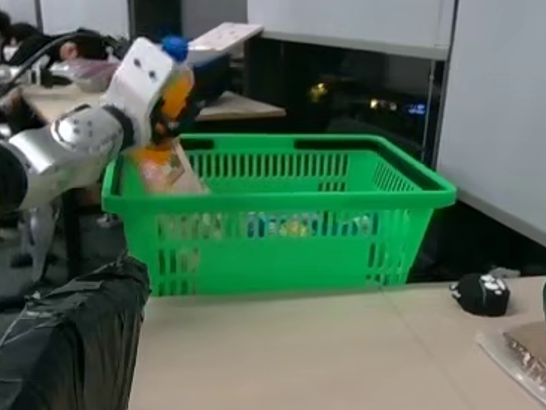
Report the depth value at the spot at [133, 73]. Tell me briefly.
597 mm or so.

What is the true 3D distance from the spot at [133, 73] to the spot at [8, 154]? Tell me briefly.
I get 163 mm.

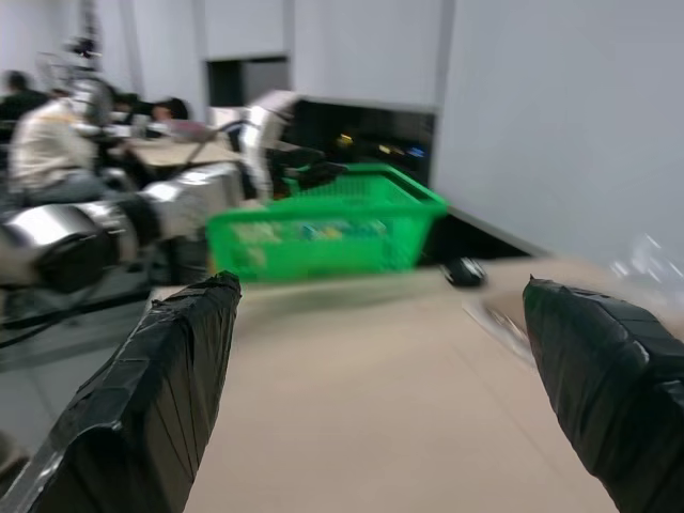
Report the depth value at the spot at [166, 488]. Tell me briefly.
62 mm or so.

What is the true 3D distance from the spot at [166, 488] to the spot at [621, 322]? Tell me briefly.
I get 77 mm.

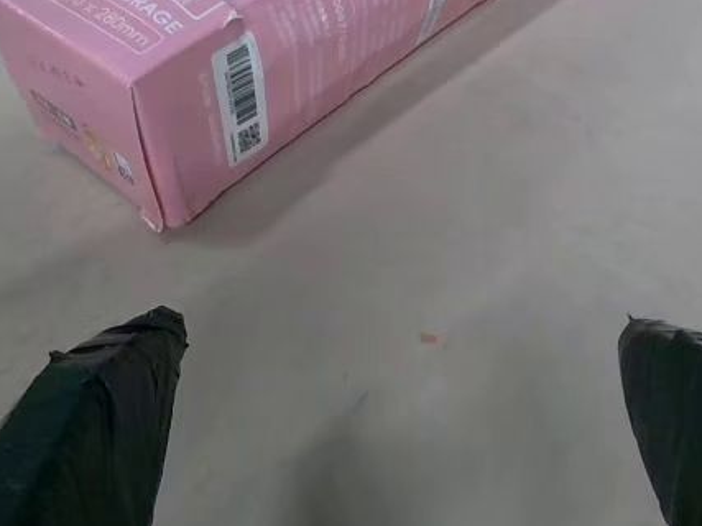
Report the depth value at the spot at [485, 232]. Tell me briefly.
176 mm or so.

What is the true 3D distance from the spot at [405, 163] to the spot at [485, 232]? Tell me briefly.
I get 34 mm.

